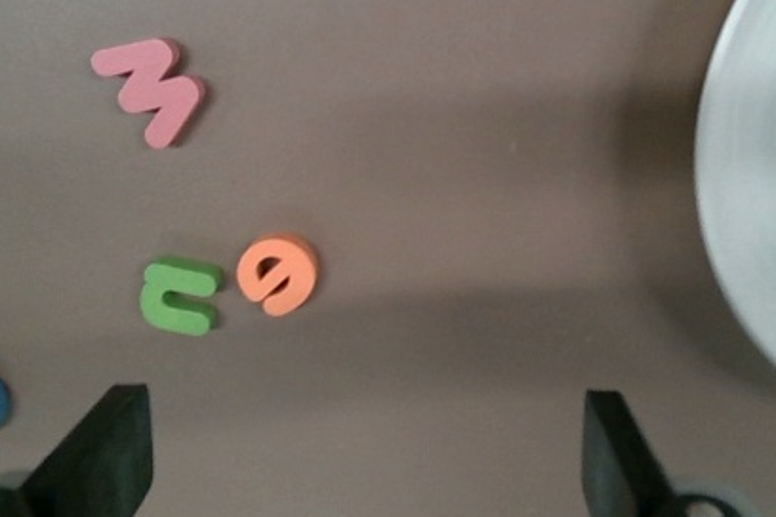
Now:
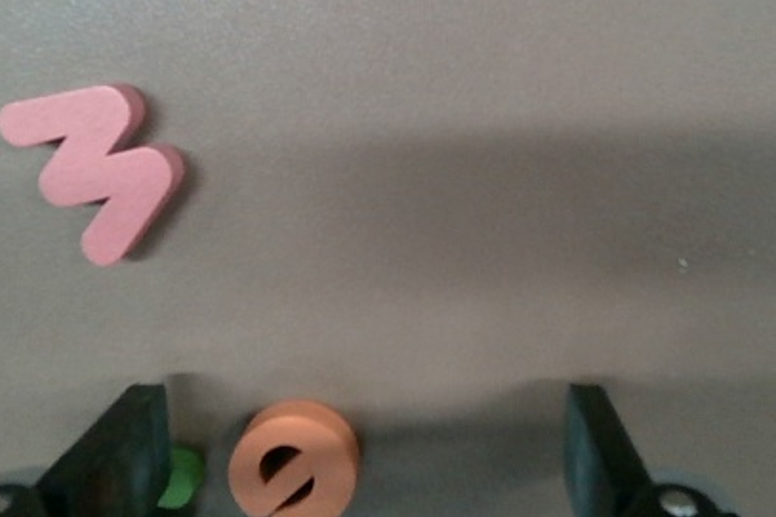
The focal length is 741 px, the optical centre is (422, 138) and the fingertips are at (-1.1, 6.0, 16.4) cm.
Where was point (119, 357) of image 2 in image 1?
[168, 207]
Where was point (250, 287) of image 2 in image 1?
[249, 162]
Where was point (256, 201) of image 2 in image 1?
[250, 109]
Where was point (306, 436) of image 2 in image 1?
[285, 252]
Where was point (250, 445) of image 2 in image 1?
[251, 255]
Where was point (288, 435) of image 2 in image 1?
[274, 251]
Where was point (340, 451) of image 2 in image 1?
[305, 260]
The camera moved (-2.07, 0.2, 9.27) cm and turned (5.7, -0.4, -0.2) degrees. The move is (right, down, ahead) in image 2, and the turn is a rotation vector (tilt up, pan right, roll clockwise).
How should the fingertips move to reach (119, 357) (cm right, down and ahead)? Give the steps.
In image 1: (168, 207)
Lens distortion: small
Without the rotation = (168, 207) rotated by (-5.7, 0.4, 0.2) degrees = (170, 281)
Shift in y = 281 - 357 = -76 px
Pixels from centre = 281 - 138 = 143 px
Depth = (focal length · move down - pixels from centre · move ahead) / shift = (741 · 0.2 - 143 · 9.27) / (-76) = (148.2 - 1325.61) / (-76) = -1177.41 / (-76) = 15.5 cm
Right of the camera = (x - centre x) · depth / focal length = (119 - 422) · 15.5 / 741 = -6.3 cm
Down from the camera = (y - centre y) · depth / focal length = (357 - 138) · 15.5 / 741 = 4.6 cm
Offset = (right, down, depth) - fingertips = (-6.3, 4.6, 15.5) - (-1.1, 6.0, 16.4) = (-5.2, -1.4, -0.9) cm
Is that point where the fingertips would close? no
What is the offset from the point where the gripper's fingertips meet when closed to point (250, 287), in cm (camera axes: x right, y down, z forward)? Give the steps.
In image 1: (249, 162)
Lens distortion: small
Without the rotation = (249, 162) rotated by (-5.7, 0.4, 0.2) degrees = (253, 236)
Shift in y = 236 - 287 = -51 px
Pixels from centre = 236 - 138 = 98 px
Depth = (focal length · move down - pixels from centre · move ahead) / shift = (741 · 0.2 - 98 · 9.27) / (-51) = (148.2 - 908.46) / (-51) = -760.26 / (-51) = 14.9 cm
Right of the camera = (x - centre x) · depth / focal length = (250 - 422) · 14.9 / 741 = -3.5 cm
Down from the camera = (y - centre y) · depth / focal length = (287 - 138) · 14.9 / 741 = 3.0 cm
Offset = (right, down, depth) - fingertips = (-3.5, 3.0, 14.9) - (-1.1, 6.0, 16.4) = (-2.4, -3.0, -1.5) cm
Is that point where the fingertips would close? no
